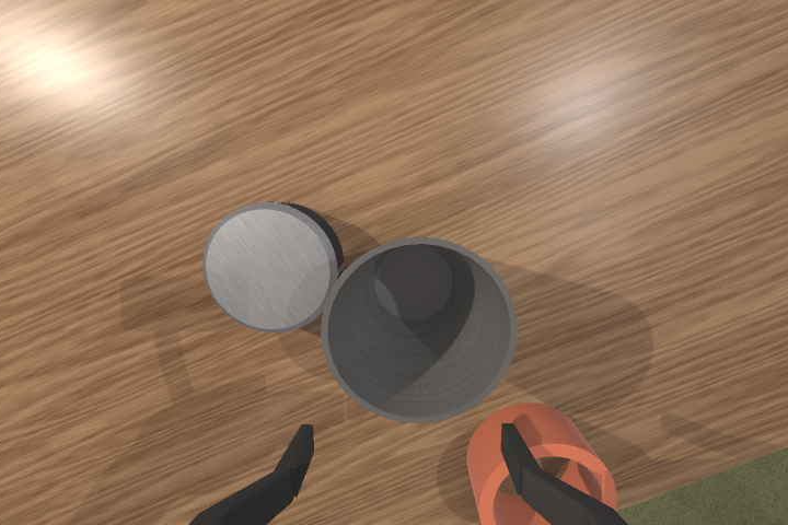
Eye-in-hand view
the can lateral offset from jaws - left 8.4 cm
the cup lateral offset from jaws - right 0.8 cm
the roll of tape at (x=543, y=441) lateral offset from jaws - right 9.1 cm
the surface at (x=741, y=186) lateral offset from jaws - right 24.0 cm
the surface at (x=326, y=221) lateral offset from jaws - left 5.7 cm
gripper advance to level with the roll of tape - 7.6 cm
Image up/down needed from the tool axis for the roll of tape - down
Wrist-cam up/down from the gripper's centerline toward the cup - up
